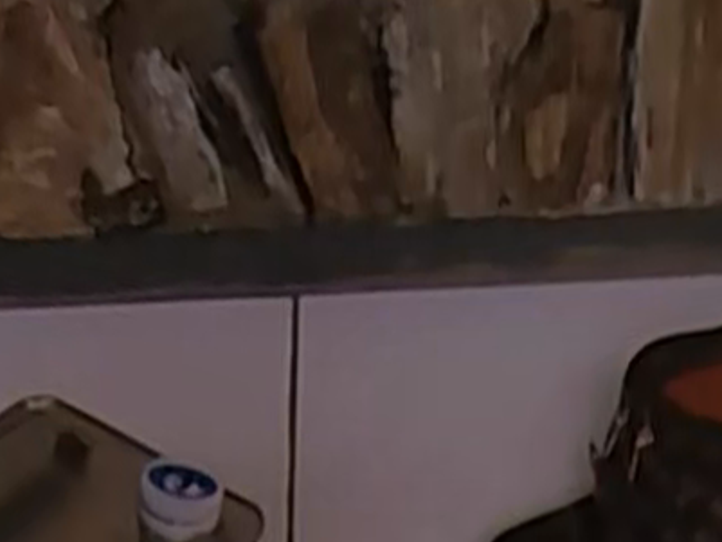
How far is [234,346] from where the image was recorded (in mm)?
1141

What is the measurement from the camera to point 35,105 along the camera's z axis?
1.051 m

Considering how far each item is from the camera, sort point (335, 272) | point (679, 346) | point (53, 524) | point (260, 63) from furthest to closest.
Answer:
point (335, 272) → point (260, 63) → point (679, 346) → point (53, 524)

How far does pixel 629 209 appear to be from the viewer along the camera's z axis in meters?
1.124

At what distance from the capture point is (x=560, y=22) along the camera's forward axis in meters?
1.023

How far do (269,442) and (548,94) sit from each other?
367 mm

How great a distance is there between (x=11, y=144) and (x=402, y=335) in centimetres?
34.5

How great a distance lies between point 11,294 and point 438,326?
350 mm

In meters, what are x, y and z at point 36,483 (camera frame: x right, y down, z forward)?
(-0.157, 0.103, 0.663)

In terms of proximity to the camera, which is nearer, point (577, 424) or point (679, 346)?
point (679, 346)

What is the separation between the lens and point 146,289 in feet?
3.664

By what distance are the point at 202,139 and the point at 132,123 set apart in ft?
0.178

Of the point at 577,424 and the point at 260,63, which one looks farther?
the point at 577,424

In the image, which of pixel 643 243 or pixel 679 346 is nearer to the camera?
pixel 679 346

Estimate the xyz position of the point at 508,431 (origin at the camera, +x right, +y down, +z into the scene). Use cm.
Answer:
(12.6, 13.6, 115.2)

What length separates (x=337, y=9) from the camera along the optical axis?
3.371 feet

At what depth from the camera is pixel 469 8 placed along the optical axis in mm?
1032

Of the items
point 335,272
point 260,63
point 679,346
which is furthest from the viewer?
point 335,272

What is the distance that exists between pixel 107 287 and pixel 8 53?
7.71 inches

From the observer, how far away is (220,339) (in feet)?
3.727

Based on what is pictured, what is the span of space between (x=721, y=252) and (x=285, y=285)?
362mm

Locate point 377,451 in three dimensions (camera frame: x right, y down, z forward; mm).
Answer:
(14, 155, 1171)

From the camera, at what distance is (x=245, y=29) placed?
1022 mm
